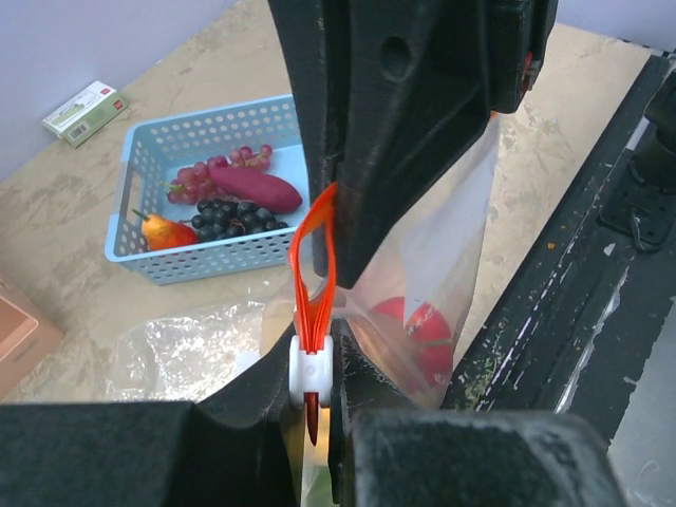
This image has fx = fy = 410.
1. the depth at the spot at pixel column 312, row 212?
roughly 4.7 inches
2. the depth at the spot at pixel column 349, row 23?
roughly 4.0 inches
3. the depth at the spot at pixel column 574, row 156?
roughly 20.9 inches
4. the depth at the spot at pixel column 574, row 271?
roughly 17.8 inches
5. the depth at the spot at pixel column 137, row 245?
roughly 19.0 inches
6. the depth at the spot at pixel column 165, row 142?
roughly 21.9 inches
